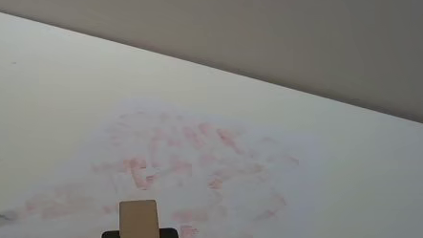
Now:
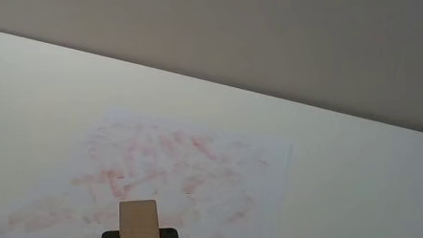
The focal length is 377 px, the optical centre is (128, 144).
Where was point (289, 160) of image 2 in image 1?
[322, 157]
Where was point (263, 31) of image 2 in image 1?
[296, 21]
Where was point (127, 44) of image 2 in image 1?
[150, 33]
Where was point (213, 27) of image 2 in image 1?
[243, 16]
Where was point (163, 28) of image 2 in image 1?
[190, 16]
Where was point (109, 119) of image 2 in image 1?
[131, 108]
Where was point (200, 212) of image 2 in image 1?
[227, 208]
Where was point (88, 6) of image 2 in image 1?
out of view
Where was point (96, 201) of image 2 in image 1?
[118, 191]
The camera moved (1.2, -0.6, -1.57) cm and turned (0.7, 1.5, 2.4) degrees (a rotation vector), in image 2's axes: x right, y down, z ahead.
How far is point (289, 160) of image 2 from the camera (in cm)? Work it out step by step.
In image 1: (322, 157)
Lens distortion: small
Without the rotation = (322, 157) rotated by (-0.7, -1.5, -2.4) degrees = (310, 154)
Shift in x = 310 - 289 = 21 px
Pixels from centre = 310 - 128 = 182 px
Depth = (focal length * move right - pixels from centre * move ahead) / shift = (377 * 1.2 - 182 * (-1.57)) / 21 = (452.4 - (-285.74)) / 21 = 738.14 / 21 = 35.1 cm
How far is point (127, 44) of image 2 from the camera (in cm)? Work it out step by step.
In image 1: (150, 33)
Lens distortion: small
Without the rotation = (150, 33) rotated by (-0.7, -1.5, -2.4) degrees = (136, 37)
Shift in x = 136 - 127 = 9 px, too small to triangulate
Depth by eye ≈ 53.6 cm
